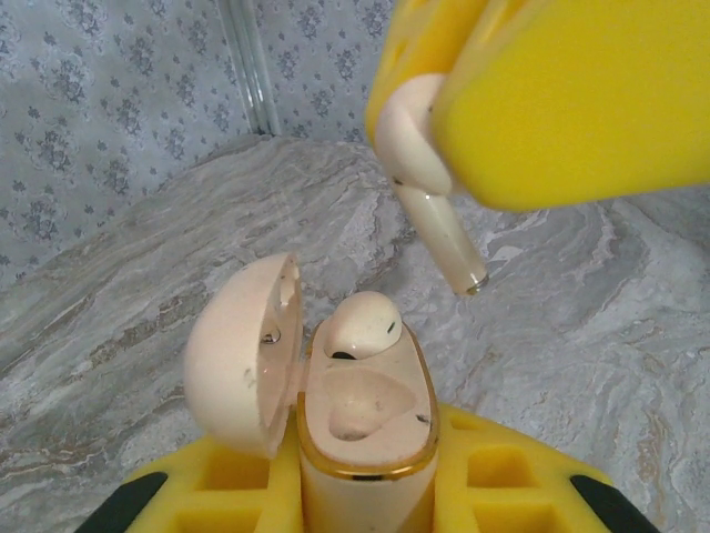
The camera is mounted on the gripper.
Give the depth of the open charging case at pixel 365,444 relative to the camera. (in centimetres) 6.0cm
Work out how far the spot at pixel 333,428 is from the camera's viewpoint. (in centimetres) 6.4cm
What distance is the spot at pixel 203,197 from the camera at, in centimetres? 60.2cm
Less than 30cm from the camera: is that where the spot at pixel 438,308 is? No
